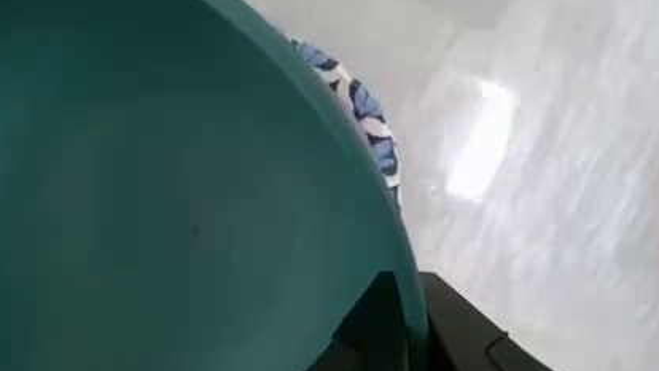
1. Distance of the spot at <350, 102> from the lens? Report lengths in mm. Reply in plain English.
In this image, the depth of the spot at <350, 102> is roughly 254 mm.
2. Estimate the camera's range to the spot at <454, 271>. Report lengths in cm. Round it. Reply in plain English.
The estimated depth of the spot at <454, 271> from the camera is 32 cm.
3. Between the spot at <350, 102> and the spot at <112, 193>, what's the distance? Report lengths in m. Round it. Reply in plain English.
The distance from the spot at <350, 102> to the spot at <112, 193> is 0.14 m.
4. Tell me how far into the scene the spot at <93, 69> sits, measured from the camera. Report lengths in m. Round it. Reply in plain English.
The spot at <93, 69> lies at roughly 0.12 m from the camera.
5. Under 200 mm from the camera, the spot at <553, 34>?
No.
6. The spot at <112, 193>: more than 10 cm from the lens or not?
Yes.
